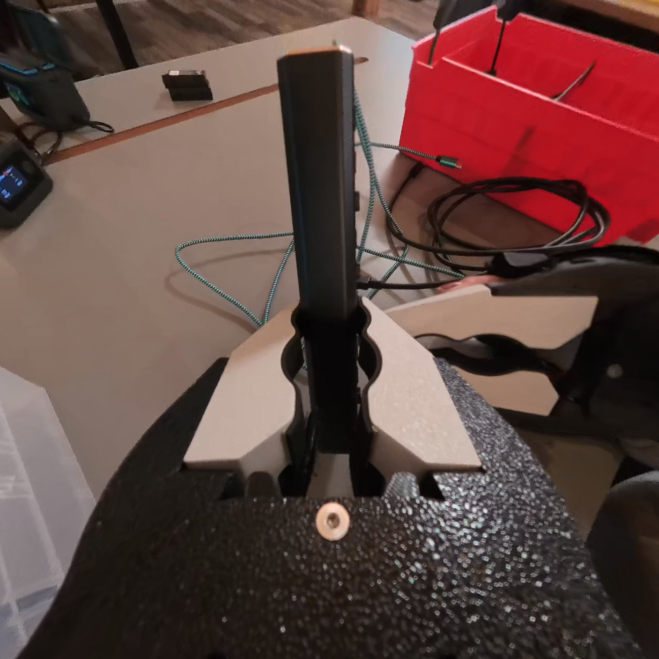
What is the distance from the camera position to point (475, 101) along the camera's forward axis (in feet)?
0.896

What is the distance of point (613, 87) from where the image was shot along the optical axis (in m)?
0.334

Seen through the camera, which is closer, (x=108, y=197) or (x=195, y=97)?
(x=108, y=197)

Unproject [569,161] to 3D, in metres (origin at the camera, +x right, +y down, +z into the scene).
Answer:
(0.227, -0.159, 0.261)

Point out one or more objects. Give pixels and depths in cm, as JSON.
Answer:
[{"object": "hub", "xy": [321, 185], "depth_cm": 9.5}]

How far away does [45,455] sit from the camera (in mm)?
146

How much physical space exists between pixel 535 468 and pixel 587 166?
327 millimetres

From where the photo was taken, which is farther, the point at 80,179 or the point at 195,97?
the point at 195,97

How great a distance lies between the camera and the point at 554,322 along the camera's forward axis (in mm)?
123

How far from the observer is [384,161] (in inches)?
14.17

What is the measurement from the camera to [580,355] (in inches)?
5.26

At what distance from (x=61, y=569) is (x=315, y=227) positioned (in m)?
0.164

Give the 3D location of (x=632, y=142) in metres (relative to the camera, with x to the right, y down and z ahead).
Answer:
(0.248, -0.153, 0.226)

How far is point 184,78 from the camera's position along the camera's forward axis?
1.239 feet

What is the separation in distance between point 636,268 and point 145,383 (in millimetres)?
281

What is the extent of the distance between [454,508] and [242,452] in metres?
0.047

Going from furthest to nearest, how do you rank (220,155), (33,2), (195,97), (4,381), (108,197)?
(33,2)
(195,97)
(220,155)
(108,197)
(4,381)

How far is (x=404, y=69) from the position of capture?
19.64 inches
